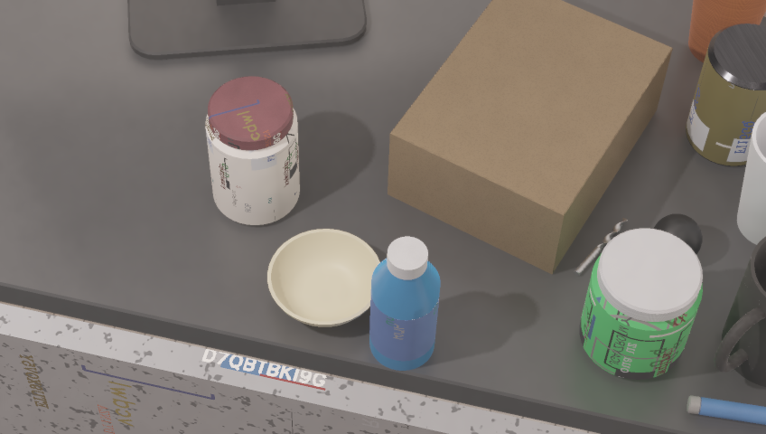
**Question:** Quick check: how far is the mug seen at (747, 324) from the box seen at (527, 126) in meters? Answer in a sentence.
**Answer:** A string stretched from the mug seen at (747, 324) to the box seen at (527, 126) would measure 0.25 m.

**Question:** Give the depth of the box seen at (527, 126) relative to the camera. Measure in meters. Answer in a sentence.
**Answer:** The distance between the lens and the box seen at (527, 126) is 1.24 m.

**Question:** How far into the scene is the mug seen at (747, 324), counting from the camera in meters? Answer in a sentence.
**Answer:** From the viewpoint of this photo, the mug seen at (747, 324) is 1.13 m away.

**Question:** Is pixel (351, 14) nearer to the point the photo was taken from than the jar seen at (640, 304)?
**Answer:** No

